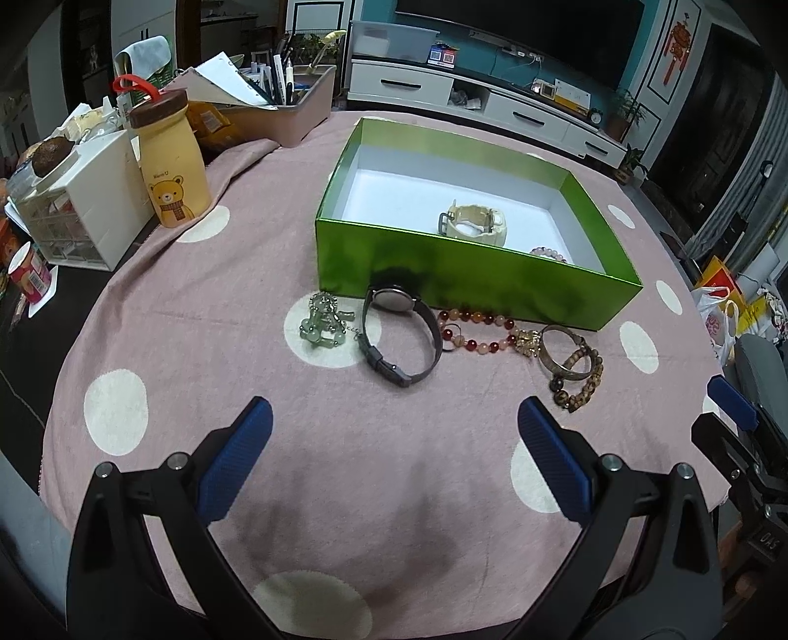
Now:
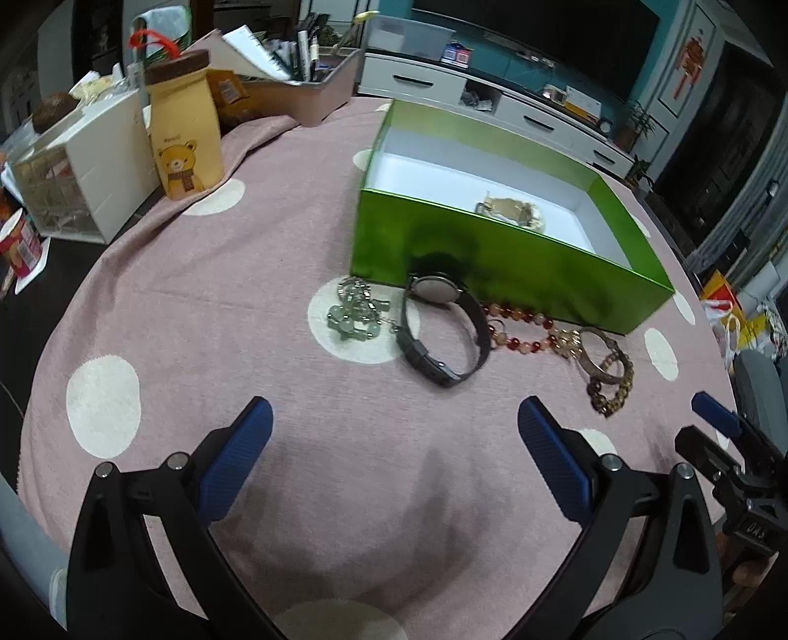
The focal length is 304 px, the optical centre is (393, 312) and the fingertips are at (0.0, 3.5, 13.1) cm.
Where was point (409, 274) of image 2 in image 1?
[368, 288]
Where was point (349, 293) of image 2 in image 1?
[315, 308]
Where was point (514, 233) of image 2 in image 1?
[467, 247]
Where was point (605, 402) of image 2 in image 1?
[567, 398]
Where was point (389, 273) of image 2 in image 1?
[356, 286]
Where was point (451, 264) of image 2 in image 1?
[408, 277]
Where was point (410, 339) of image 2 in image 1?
[367, 346]
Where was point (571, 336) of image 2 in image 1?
[531, 335]
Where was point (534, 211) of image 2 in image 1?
[495, 217]
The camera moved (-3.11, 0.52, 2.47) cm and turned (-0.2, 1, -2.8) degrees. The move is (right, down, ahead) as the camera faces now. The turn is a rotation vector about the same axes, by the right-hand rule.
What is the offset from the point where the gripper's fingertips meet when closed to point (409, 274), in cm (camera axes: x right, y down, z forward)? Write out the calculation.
In image 1: (368, 288)
Lens distortion: small
Without the rotation = (368, 288) rotated by (0.2, -1, 2.8) degrees = (364, 286)
Shift in x = 364 - 409 = -45 px
Pixels from centre = 364 - 393 = -29 px
Depth = (focal length · move right - pixels from centre · move ahead) / shift = (304 · (-3.11) - (-29) · 2.47) / (-45) = (-945.44 - (-71.63)) / (-45) = -873.81 / (-45) = 19.4 cm
Right of the camera = (x - centre x) · depth / focal length = (409 - 393) · 19.4 / 304 = 1.0 cm
Down from the camera = (y - centre y) · depth / focal length = (274 - 312) · 19.4 / 304 = -2.4 cm
Offset = (right, down, depth) - fingertips = (1.0, -2.4, 19.4) - (0.0, 3.5, 13.1) = (1.0, -5.9, 6.3) cm
Is that point where the fingertips would close? no
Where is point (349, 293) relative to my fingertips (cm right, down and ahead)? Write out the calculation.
In image 1: (315, 308)
Lens distortion: small
Without the rotation = (315, 308) rotated by (0.2, -1, 2.8) degrees = (310, 303)
Shift in x = 310 - 349 = -39 px
Pixels from centre = 310 - 393 = -83 px
Depth = (focal length · move right - pixels from centre · move ahead) / shift = (304 · (-3.11) - (-83) · 2.47) / (-39) = (-945.44 - (-205.01)) / (-39) = -740.43 / (-39) = 19.0 cm
Right of the camera = (x - centre x) · depth / focal length = (349 - 393) · 19.0 / 304 = -2.8 cm
Down from the camera = (y - centre y) · depth / focal length = (293 - 312) · 19.0 / 304 = -1.2 cm
Offset = (right, down, depth) - fingertips = (-2.8, -1.2, 19.0) - (0.0, 3.5, 13.1) = (-2.8, -4.7, 5.9) cm
Is that point where the fingertips would close? no
